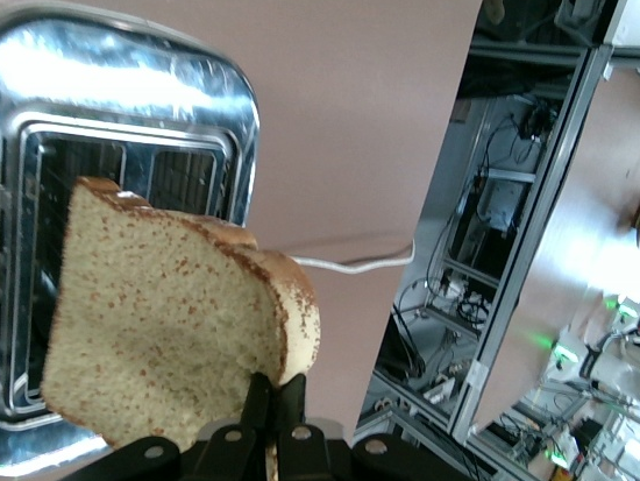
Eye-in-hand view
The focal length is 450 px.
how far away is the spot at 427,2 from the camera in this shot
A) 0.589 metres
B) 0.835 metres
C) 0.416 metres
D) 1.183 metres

A) 0.589 metres

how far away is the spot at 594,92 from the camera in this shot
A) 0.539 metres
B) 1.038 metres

B) 1.038 metres

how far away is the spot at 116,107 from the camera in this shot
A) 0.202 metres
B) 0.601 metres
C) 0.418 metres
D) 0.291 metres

A) 0.202 metres

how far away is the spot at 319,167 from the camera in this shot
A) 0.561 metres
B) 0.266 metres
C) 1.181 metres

A) 0.561 metres

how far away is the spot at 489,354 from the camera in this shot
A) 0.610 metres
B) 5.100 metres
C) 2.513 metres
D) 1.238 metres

D) 1.238 metres

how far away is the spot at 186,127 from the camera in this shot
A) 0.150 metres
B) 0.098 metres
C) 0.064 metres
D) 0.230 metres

D) 0.230 metres

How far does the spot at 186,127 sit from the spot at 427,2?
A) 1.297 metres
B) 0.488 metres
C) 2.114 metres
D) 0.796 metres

B) 0.488 metres

